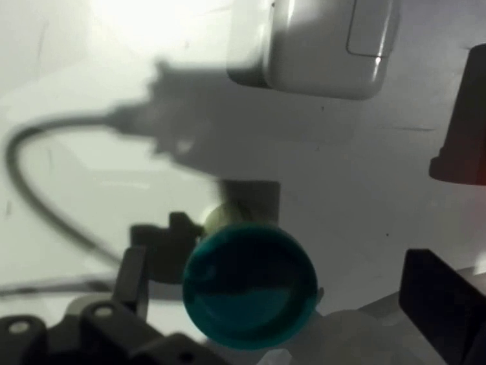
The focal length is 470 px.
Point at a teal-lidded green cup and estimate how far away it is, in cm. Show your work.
Location: (250, 278)
Edge pixels: (193, 251), (305, 321)
Span in pixels = √((305 − 193)² + (321 − 251)²) = 132 px
True span ≈ 5.0 cm
Depth = focal length × true span ÷ span in pixels = 470 × 5.0 ÷ 132 = 17.8 cm
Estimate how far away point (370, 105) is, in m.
0.21
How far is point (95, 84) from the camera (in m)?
0.21
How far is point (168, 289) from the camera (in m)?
0.24
